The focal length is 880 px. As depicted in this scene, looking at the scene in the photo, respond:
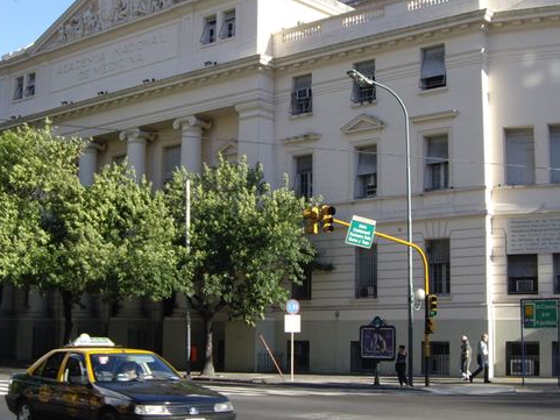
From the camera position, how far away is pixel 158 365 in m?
13.3

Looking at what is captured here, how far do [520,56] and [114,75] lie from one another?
22.9m

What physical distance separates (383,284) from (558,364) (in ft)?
27.2

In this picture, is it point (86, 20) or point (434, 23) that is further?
point (86, 20)

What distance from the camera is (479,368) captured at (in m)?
31.2

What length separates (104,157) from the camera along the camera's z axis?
162 feet

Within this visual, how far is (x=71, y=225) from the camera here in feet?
121

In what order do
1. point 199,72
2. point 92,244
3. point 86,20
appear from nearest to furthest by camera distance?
point 92,244 → point 199,72 → point 86,20

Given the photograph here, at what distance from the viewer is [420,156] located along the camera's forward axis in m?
35.9

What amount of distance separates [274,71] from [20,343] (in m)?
23.0

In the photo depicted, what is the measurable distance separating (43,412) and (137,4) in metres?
36.8

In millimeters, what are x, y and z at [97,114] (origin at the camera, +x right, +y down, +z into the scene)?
(-10030, -5239, 48003)

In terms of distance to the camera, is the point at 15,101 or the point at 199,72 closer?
the point at 199,72

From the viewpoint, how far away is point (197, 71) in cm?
4183

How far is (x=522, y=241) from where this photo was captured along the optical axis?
3321cm

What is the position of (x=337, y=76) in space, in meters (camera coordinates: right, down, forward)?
(2.52, -5.91, 38.65)

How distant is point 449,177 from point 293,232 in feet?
21.5

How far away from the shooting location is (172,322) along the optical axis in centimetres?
4197

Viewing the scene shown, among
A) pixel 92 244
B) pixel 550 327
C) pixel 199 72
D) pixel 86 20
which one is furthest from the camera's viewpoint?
pixel 86 20

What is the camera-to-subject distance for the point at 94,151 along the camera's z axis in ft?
159

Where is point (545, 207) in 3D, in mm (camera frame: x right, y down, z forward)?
(9892, -93, 32879)

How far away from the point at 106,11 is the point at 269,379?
25.2m

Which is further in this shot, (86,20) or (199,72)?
(86,20)
